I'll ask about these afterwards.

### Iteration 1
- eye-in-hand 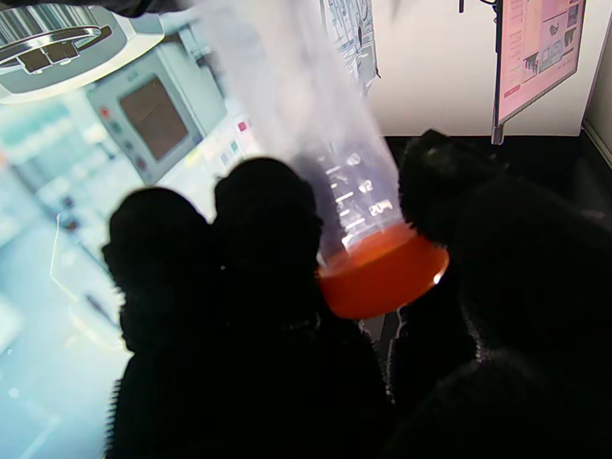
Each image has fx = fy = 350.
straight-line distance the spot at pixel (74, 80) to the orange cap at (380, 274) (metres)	0.82

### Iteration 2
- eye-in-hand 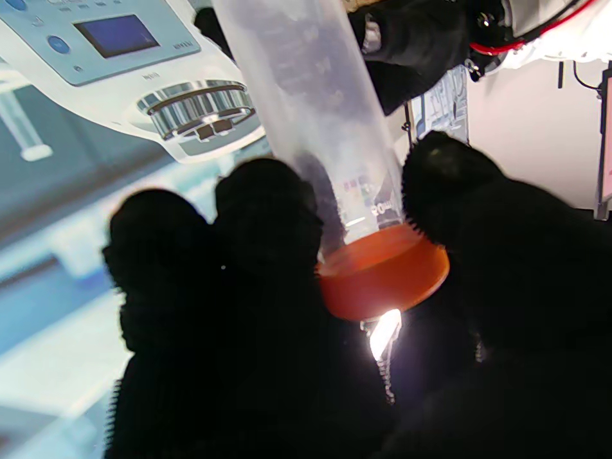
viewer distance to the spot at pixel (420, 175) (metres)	0.09
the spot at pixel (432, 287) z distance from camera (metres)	0.10
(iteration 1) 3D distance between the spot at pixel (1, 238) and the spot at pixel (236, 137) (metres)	0.80
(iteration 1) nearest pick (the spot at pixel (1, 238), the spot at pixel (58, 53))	spot at pixel (1, 238)
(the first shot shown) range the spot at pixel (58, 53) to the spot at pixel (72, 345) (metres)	0.54
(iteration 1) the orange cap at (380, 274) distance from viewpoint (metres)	0.10
